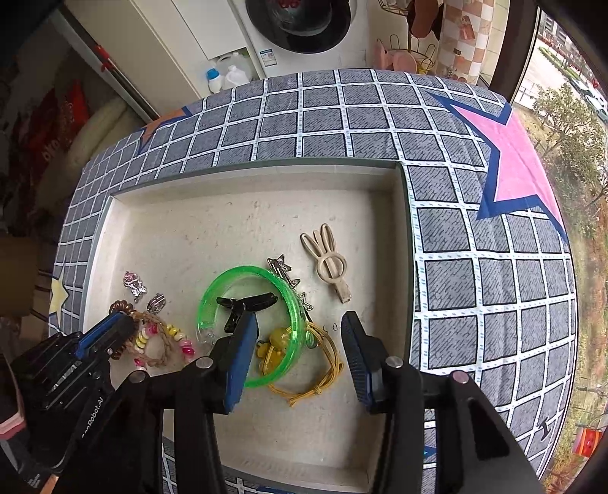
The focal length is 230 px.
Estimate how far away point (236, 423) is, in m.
0.14
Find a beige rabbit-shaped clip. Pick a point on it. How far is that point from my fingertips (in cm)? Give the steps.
Where the fingertips would meet: at (299, 323), depth: about 12.9 cm
Beige rabbit-shaped clip: at (322, 247), depth: about 15.7 cm
Ahead = object depth - fingertip depth = 15.7 - 12.9 = 2.8 cm
Right of the fingertips: about 1.5 cm
Down from the fingertips: about -4.4 cm
Straight-line distance = sqrt(ahead^2 + right^2 + down^2) = sqrt(2.8^2 + 1.5^2 + (-4.4)^2) = 5.4 cm
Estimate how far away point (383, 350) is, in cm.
8.3
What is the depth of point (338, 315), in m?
0.14
